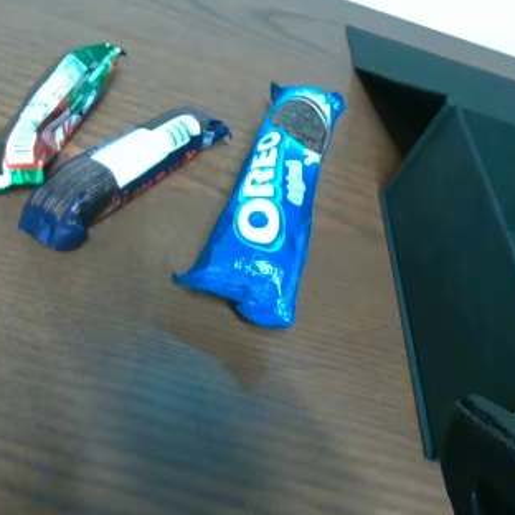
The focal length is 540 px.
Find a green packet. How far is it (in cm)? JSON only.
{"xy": [30, 141], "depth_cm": 27.0}
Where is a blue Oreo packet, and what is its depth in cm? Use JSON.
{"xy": [246, 269], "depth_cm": 24.9}
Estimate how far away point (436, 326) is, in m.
0.268
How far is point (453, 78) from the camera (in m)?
0.511
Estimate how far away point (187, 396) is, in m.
0.235
